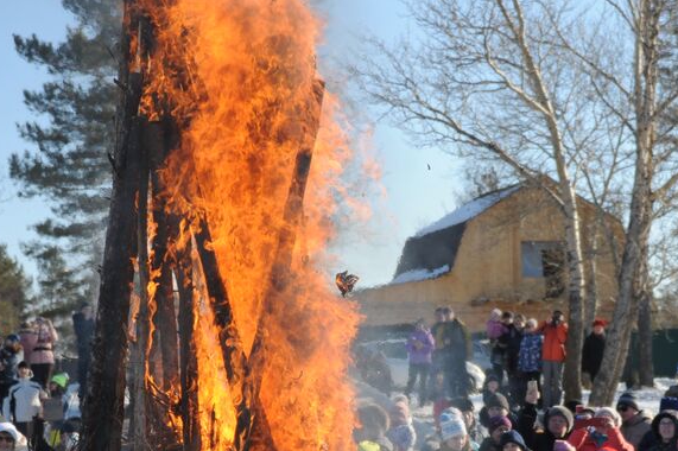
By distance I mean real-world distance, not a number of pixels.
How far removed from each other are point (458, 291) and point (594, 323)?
17840 mm

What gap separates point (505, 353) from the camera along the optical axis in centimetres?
2192

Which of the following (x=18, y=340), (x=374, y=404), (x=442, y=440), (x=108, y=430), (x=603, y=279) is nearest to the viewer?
(x=108, y=430)

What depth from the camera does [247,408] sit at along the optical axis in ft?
18.1

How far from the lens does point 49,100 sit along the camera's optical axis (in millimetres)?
30638

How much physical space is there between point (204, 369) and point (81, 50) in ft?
70.5

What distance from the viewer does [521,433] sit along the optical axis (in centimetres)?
1259

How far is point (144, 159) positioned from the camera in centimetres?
574

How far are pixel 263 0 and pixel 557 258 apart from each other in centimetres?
2749

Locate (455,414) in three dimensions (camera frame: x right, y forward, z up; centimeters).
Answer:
(98, 1148, -160)

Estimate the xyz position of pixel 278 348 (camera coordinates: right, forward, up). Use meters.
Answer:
(-0.25, 5.73, -0.52)

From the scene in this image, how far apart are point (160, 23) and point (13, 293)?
4718 centimetres

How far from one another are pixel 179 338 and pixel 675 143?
64.8 ft

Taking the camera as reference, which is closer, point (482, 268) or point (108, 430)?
point (108, 430)

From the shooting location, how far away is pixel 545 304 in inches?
1637

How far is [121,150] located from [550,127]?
19.0 m

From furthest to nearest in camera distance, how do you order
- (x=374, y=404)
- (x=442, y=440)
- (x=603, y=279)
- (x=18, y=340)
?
1. (x=603, y=279)
2. (x=18, y=340)
3. (x=374, y=404)
4. (x=442, y=440)

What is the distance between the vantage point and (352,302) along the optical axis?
6.26 meters

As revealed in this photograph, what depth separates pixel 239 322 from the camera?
571 cm

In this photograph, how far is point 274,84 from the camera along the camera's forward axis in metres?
5.92

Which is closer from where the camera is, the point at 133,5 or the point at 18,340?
the point at 133,5

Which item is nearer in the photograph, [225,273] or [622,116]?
[225,273]

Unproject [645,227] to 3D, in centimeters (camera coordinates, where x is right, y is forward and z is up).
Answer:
(527, 2343, -3)
